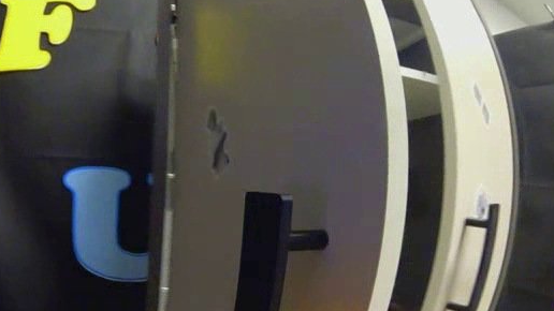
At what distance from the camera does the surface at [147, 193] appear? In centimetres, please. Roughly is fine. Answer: About 81 cm.
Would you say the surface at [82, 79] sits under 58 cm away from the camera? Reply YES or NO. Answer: NO
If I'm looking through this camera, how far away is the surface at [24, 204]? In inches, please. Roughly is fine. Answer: I'd say 26 in.
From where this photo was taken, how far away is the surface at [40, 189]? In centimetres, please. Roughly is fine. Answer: That's 69 cm.
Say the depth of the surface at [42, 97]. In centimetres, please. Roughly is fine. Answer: 71 cm from the camera.
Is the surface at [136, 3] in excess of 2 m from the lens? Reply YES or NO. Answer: NO
